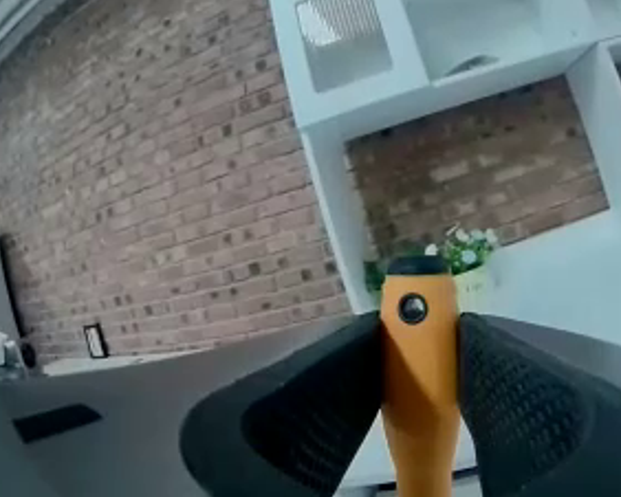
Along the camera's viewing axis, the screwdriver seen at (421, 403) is 11 cm out.
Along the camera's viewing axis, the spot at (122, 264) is 140 cm out.
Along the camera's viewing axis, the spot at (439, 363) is 10 cm out.
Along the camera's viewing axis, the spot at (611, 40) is 42 cm out.
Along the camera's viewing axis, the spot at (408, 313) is 11 cm out.
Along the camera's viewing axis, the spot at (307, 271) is 110 cm out.
